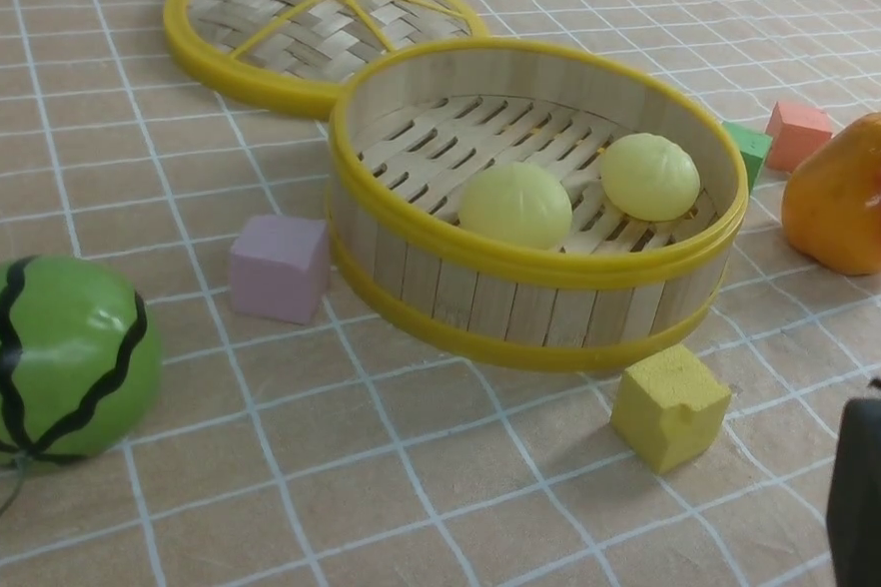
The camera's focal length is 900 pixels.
the basket seen at 456,106 measured width: 7.6 in
the basket seen at 456,106 distance from lens: 21.8 in
range to the round green melon: 11.5 in
